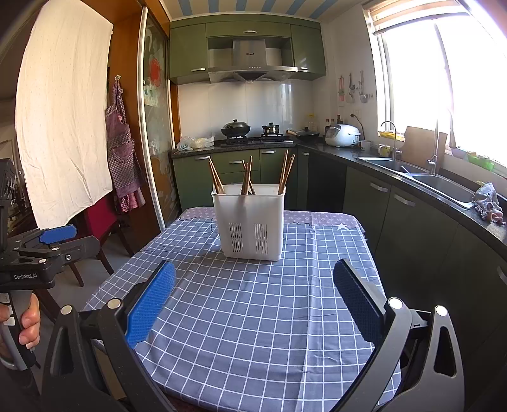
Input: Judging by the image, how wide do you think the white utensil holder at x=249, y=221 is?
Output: 13.5 cm.
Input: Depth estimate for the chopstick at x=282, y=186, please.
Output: 38.2 cm.
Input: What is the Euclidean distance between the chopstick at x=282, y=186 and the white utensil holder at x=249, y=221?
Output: 9.4 cm.
